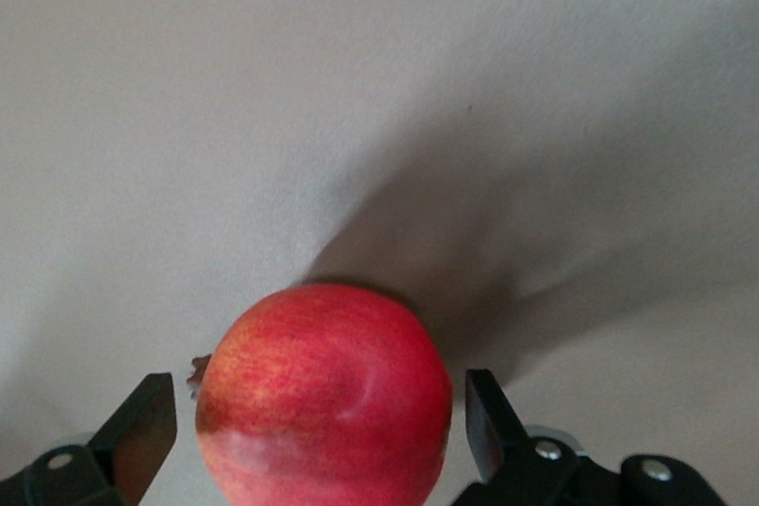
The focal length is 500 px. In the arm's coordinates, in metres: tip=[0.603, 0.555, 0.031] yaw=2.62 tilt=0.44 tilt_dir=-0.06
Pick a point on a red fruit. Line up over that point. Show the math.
Red fruit: pixel (327, 397)
Spot straight below the gripper: (321, 381)
Error right in the picture ≈ 0.015 m
Error up in the picture ≈ 0.019 m (measured parallel to the ground, though from here the point appears below the landing spot)
Picture right, in the arm's axes = (cos(yaw), sin(yaw)) = (cos(2.62), sin(2.62)) = (-0.867, 0.498)
Picture up, in the arm's axes = (-sin(yaw), cos(yaw)) = (-0.498, -0.867)
Move = error right * picture right + error up * picture up = 0.015 * (-0.867, 0.498) + 0.019 * (-0.498, -0.867) = (-0.022, -0.009) m
Target = tip + move = (0.603, 0.555) + (-0.022, -0.009) = (0.581, 0.546) m
Length of the move = sqrt((-0.022)^2 + (-0.009)^2) = 0.024 m
Lined up before moving (within 0.02 m)? 0.024 >= 0.02, so no
